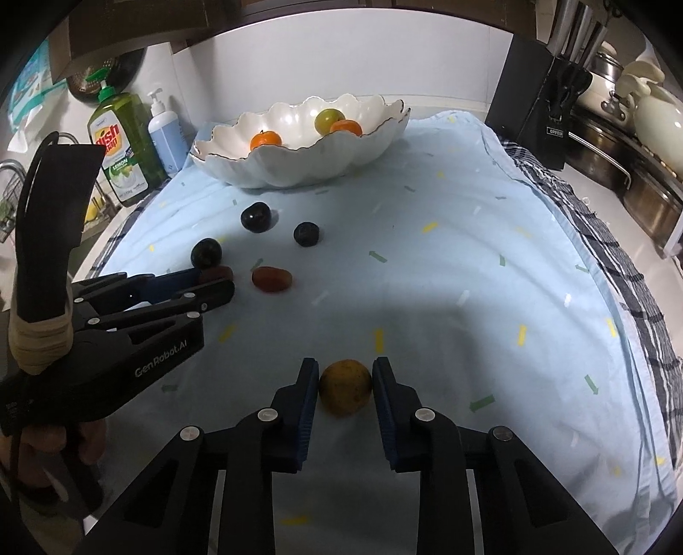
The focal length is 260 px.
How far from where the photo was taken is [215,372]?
145 millimetres

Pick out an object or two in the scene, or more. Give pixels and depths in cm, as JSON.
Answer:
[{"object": "red-brown oval fruit", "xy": [271, 278], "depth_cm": 17.7}, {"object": "yellow-orange round fruit", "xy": [346, 387], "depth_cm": 11.3}, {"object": "white scalloped bowl", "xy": [273, 171], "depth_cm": 22.4}]

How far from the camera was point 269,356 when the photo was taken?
0.150 meters

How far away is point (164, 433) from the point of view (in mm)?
119

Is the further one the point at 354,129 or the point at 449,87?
the point at 449,87

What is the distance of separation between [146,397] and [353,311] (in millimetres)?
160

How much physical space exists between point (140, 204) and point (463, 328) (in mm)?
465

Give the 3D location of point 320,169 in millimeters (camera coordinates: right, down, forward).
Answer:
(-24, -121, 235)

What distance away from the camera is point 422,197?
0.240 m

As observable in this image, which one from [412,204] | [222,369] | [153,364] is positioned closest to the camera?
[153,364]

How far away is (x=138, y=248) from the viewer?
24.5cm

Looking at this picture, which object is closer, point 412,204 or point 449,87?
point 412,204

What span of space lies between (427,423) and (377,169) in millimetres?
283

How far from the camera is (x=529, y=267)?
172 mm

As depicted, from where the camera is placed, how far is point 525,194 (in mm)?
232

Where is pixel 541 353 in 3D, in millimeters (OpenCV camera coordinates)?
(123, 38, 129)

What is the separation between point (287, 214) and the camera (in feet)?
0.791

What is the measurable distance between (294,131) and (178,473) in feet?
1.529
